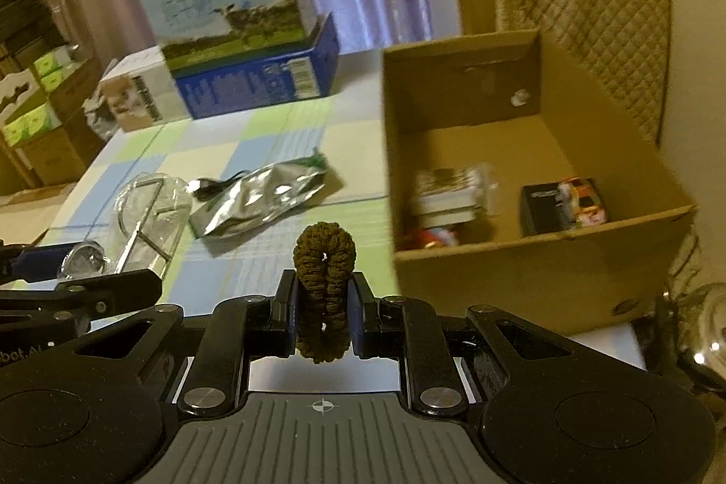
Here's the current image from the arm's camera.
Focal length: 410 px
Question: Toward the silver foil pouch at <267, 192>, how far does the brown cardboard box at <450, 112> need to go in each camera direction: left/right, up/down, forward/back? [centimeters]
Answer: left 23.8 cm, down 10.7 cm and back 3.4 cm

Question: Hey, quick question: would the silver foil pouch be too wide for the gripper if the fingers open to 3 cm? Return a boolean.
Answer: true

